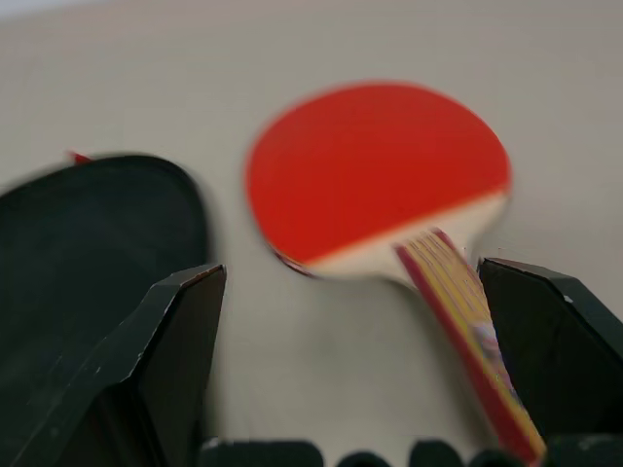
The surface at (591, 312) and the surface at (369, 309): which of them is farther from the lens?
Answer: the surface at (369, 309)
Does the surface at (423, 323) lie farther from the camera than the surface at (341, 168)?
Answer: no
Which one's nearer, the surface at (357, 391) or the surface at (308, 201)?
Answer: the surface at (357, 391)
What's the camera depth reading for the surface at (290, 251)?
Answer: about 8 in
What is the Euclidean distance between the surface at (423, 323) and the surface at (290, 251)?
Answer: about 3 in
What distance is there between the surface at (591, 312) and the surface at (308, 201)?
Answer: about 6 in
